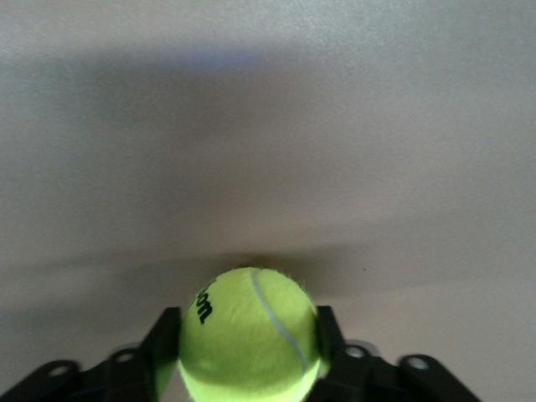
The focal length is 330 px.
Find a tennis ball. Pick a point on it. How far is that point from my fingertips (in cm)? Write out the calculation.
Where the fingertips would meet: pixel (248, 320), depth ≈ 16.4 cm
Tennis ball: pixel (248, 343), depth ≈ 12.3 cm
Ahead = object depth - fingertip depth = 12.3 - 16.4 = -4.1 cm
Right of the fingertips ≈ 0.3 cm
Down from the fingertips ≈ -0.6 cm
Distance = √(ahead² + right² + down²) = √((-4.1)² + 0.3² + (-0.6)²) = 4.2 cm
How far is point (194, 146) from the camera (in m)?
0.139
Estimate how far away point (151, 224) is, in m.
0.154
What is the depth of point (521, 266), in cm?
17.2
